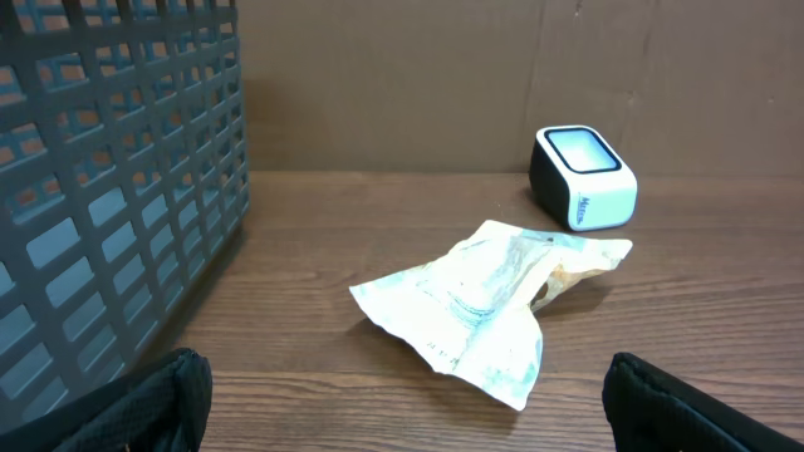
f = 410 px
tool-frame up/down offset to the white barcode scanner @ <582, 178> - Down by 79 millimeters
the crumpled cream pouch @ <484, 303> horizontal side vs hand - Right
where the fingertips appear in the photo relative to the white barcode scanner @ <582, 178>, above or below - Below
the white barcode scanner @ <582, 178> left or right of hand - Right
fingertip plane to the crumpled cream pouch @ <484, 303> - 183 millimeters
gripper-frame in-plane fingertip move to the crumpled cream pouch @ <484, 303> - Right by 62 millimeters; down by 117 millimeters
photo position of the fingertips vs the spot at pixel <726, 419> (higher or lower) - Higher
